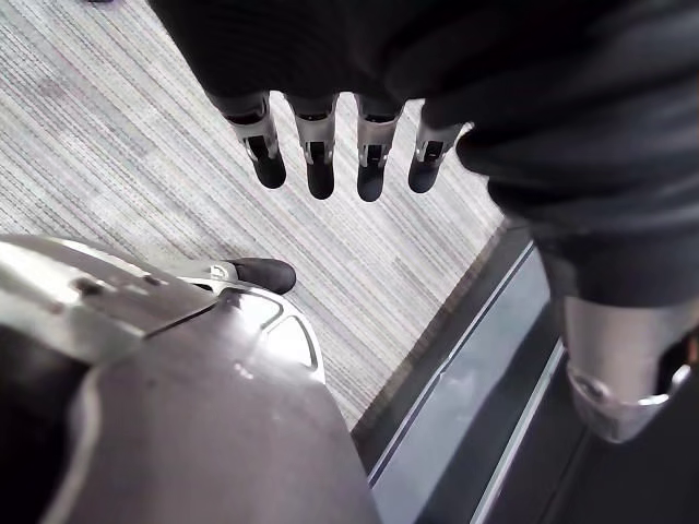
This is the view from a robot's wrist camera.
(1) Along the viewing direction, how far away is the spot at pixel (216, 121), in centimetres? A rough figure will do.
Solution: Its depth is about 56 centimetres.
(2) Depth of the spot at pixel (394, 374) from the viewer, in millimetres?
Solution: Roughly 650 millimetres from the viewpoint.
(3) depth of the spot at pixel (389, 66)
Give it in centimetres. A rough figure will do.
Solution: Approximately 6 centimetres.
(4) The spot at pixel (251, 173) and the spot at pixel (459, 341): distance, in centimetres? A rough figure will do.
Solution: Straight line: 46 centimetres.
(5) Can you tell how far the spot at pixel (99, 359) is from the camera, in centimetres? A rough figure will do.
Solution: 9 centimetres, roughly.
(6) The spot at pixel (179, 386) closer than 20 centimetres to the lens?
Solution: yes
